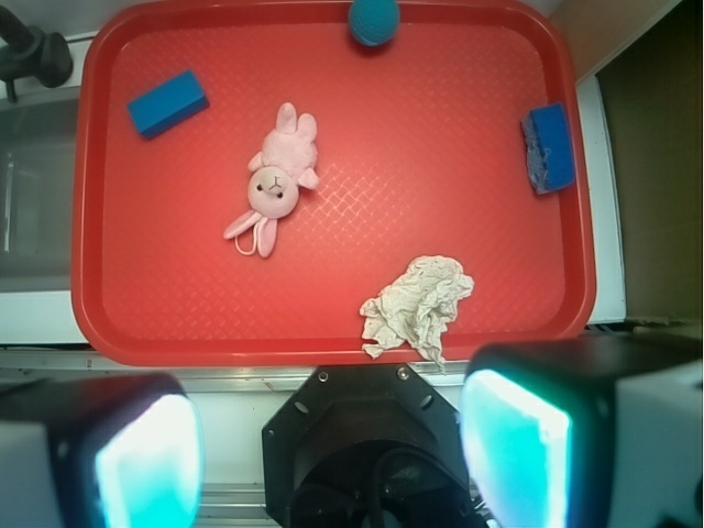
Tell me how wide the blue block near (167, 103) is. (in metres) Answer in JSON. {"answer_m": 0.033}
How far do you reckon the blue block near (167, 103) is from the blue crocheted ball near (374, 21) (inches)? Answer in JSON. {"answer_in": 6.8}
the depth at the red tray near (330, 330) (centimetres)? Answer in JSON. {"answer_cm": 27.9}
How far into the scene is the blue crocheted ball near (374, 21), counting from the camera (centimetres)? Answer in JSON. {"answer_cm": 27.0}
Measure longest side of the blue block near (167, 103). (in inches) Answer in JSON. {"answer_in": 2.4}
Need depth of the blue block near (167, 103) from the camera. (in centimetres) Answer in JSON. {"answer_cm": 27.5}
